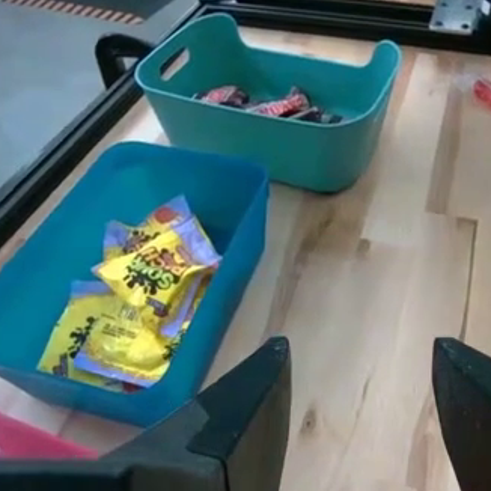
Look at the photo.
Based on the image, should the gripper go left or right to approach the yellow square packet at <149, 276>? Left
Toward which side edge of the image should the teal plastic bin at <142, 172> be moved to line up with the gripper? Right
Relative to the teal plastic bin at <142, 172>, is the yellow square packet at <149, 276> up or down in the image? Down
